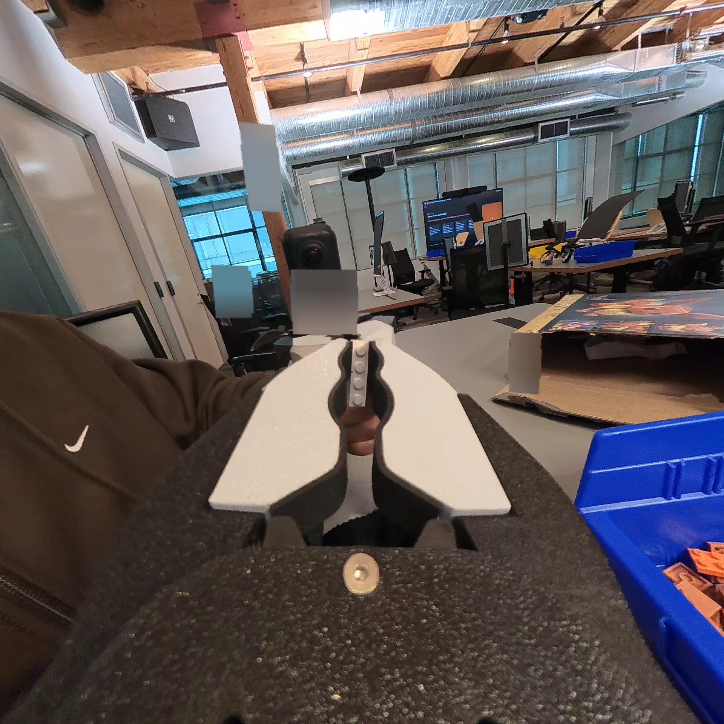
Looking through the camera, the opened cardboard box @ column 587, row 391 is about 40.4 cm away.
The range from the camera to the worktop @ column 450, row 352 is 65.3 cm.
From the spot at pixel column 552, row 35 to the grey studded strip @ column 359, row 376 it is 590.7 cm.
Of the spot at pixel column 83, row 222 and the grey studded strip @ column 359, row 376, the lower depth value goes to the grey studded strip @ column 359, row 376.
The real-world distance between the worktop @ column 450, row 352 and the opened cardboard box @ column 587, row 391 is approximately 27.9 cm.
From where the picture was taken, the spot at pixel column 14, row 5 is about 199.2 cm away.
